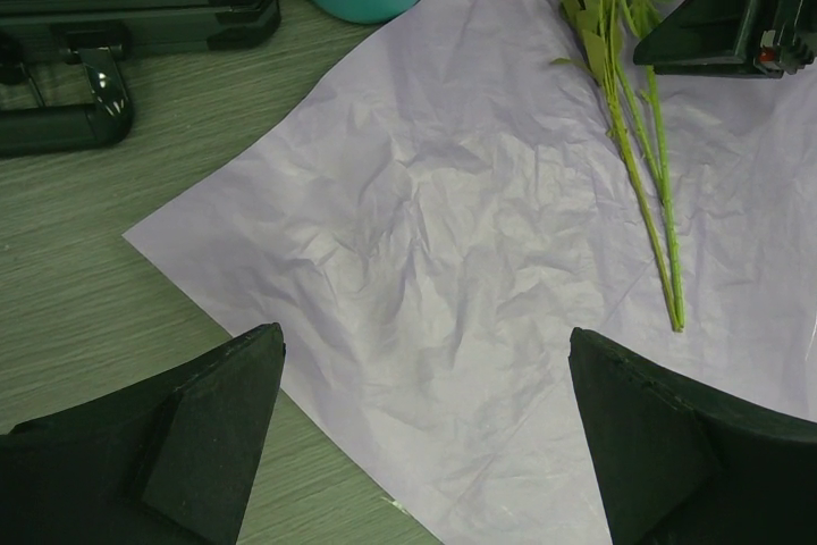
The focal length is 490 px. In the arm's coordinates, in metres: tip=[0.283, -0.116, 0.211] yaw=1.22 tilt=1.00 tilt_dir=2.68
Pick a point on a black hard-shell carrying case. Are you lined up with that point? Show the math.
Black hard-shell carrying case: pixel (10, 33)
Going straight down, the gripper lands at: (381, 334)
Offset right in the image ≈ -0.212 m
Offset up in the image ≈ 0.167 m
Image right, in the arm's axes = (cos(yaw), sin(yaw)) = (cos(1.22), sin(1.22)) = (0.344, 0.939)
Image up, in the arm's axes = (-sin(yaw), cos(yaw)) = (-0.939, 0.344)
Move = offset right × image right + offset up × image up = -0.212 × (0.344, 0.939) + 0.167 × (-0.939, 0.344) = (-0.230, -0.142) m
Goal = tip + move = (0.283, -0.116) + (-0.230, -0.142) = (0.053, -0.258) m
Distance to move = √((-0.230)² + (-0.142)²) = 0.270 m
Lined up (within 0.02 m)? 0.270 ≥ 0.02, so no
